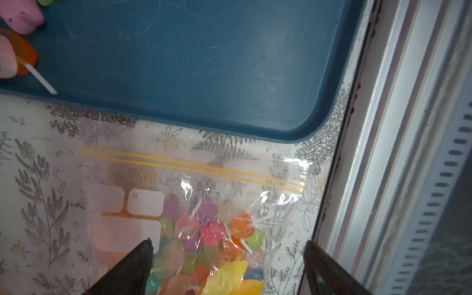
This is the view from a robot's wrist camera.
Work out where to send the fingers, relative to themselves, to reach the dark blue tray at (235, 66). Answer in centimetres.
Answer: Right 0.4 centimeters / up 8.6 centimeters / forward 7.9 centimeters.
Should the hand be moved left or right to match up with the ziploc bag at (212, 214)?
Answer: Left.
